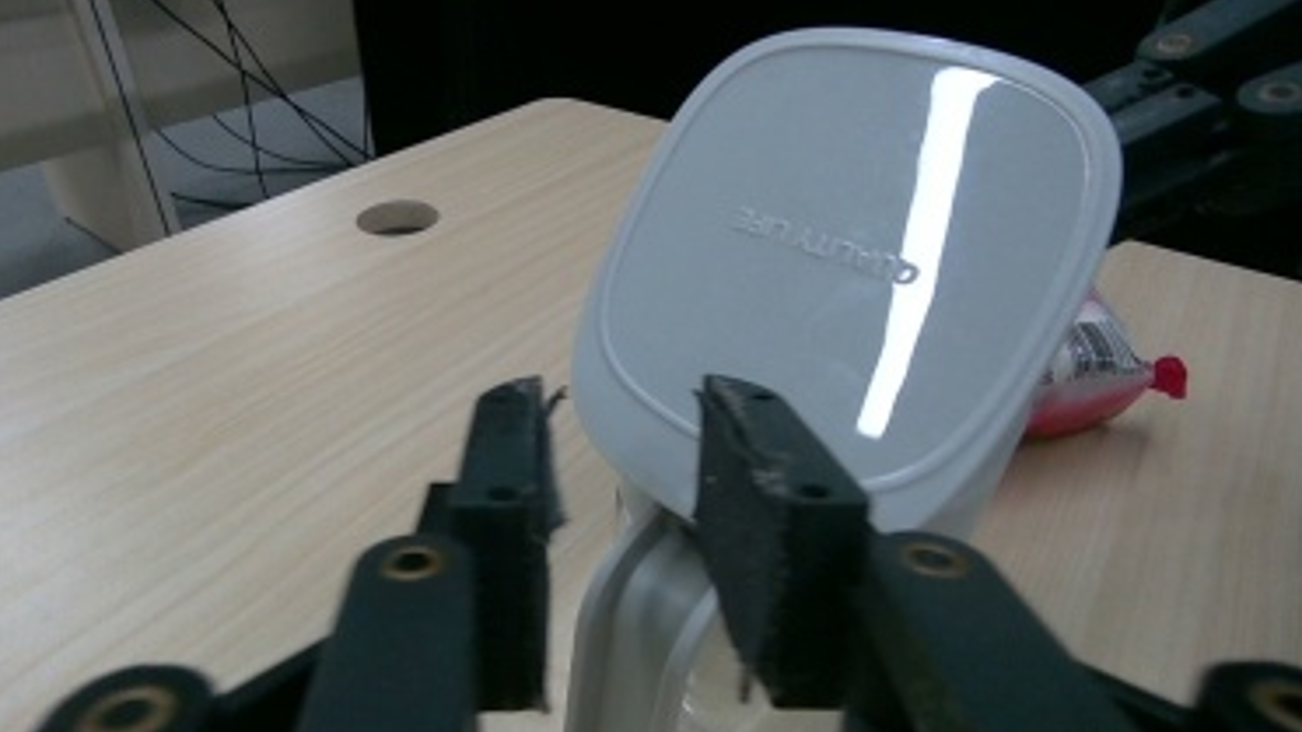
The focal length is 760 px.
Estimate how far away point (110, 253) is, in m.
1.788
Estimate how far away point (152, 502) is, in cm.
26.8
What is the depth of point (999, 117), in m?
0.133
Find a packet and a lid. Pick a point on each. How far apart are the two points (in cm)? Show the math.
Packet: at (1097, 380), depth: about 27.3 cm
Lid: at (855, 253), depth: about 13.4 cm
Offset in the image plane: about 14.3 cm
Depth offset = 27.3 - 13.4 = 13.9 cm
Total distance = sqrt(offset in the image plane^2 + depth offset^2) = sqrt(14.3^2 + 13.9^2) = 19.9 cm
